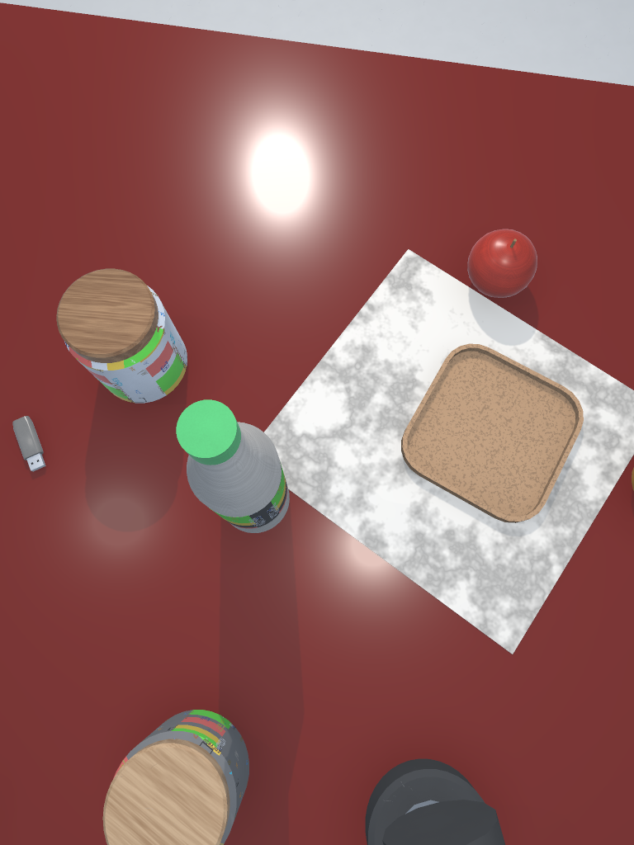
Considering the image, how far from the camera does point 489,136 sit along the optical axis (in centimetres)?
61.8

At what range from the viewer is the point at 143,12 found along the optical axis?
1718mm

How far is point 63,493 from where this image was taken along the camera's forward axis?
0.517 metres

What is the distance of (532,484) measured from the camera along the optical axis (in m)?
0.513

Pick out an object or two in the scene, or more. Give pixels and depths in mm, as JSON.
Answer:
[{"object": "tray", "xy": [493, 433], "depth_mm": 526}, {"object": "bottle", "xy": [233, 467], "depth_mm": 323}]

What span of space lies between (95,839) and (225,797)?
158mm

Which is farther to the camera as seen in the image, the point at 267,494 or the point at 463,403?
the point at 463,403

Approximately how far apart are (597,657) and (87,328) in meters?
0.479

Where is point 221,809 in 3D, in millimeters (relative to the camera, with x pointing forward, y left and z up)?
(363, 59, -239)

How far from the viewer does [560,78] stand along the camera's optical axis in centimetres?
63.8

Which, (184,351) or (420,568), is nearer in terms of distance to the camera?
(420,568)

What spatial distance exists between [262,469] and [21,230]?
1.354 feet

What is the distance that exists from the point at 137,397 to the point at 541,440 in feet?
1.177

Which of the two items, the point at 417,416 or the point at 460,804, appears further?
the point at 417,416

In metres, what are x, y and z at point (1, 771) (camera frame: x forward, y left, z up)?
(0.457, 0.245, -0.271)

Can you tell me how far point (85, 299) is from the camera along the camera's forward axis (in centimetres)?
44.8

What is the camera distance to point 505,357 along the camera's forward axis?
538mm

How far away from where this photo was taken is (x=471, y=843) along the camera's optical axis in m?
0.320
